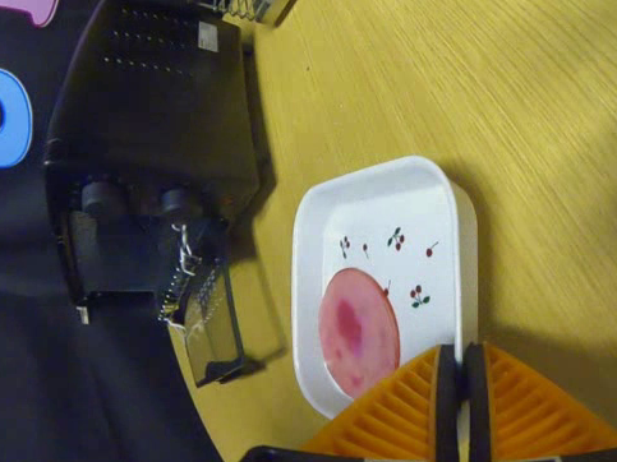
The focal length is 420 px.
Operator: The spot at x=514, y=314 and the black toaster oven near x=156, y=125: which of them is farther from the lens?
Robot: Comparing the black toaster oven near x=156, y=125 and the spot at x=514, y=314, the more distant object is the black toaster oven near x=156, y=125.
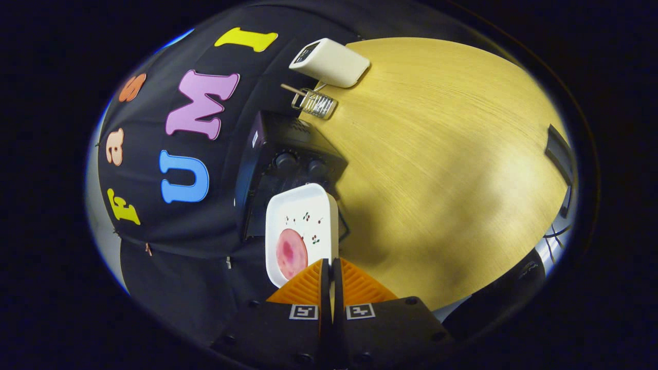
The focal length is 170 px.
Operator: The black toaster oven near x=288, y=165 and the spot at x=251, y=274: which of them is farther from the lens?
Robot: Comparing the spot at x=251, y=274 and the black toaster oven near x=288, y=165, the more distant object is the spot at x=251, y=274.
